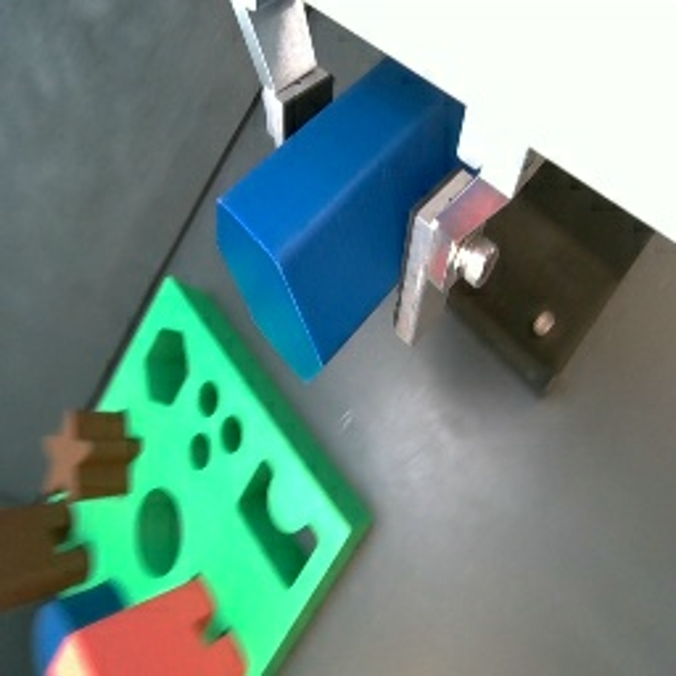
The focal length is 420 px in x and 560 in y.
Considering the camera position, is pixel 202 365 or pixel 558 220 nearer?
pixel 558 220

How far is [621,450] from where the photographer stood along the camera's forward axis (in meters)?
0.257

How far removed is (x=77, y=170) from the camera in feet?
1.262

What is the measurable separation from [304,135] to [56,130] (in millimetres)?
356

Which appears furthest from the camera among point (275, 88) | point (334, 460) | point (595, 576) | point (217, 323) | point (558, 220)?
point (217, 323)

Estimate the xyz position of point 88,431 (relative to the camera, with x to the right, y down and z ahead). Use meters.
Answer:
(-0.193, 0.054, 0.327)

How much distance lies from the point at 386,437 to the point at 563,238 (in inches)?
6.40

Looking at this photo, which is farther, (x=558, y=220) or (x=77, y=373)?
(x=77, y=373)

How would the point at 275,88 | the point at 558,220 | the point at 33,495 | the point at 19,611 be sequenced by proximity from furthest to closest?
1. the point at 33,495
2. the point at 19,611
3. the point at 558,220
4. the point at 275,88

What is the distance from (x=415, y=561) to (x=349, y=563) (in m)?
0.052

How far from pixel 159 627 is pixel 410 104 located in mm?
269

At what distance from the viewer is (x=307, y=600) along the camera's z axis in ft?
0.911

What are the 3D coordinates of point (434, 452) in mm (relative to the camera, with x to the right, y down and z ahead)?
(77, 62, 303)

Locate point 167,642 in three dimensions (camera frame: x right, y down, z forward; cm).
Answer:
(-10.2, 14.3, 25.8)

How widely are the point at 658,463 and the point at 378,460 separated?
177mm

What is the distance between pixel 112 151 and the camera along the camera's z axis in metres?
0.387

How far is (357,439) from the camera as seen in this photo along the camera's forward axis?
1.077ft

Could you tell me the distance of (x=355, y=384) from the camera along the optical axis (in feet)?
1.097

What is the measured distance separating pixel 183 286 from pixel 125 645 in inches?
8.46

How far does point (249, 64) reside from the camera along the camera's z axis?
1.294 ft

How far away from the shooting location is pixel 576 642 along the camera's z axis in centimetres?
25.5

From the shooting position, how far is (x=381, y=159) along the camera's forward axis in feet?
0.389

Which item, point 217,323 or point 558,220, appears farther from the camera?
point 217,323
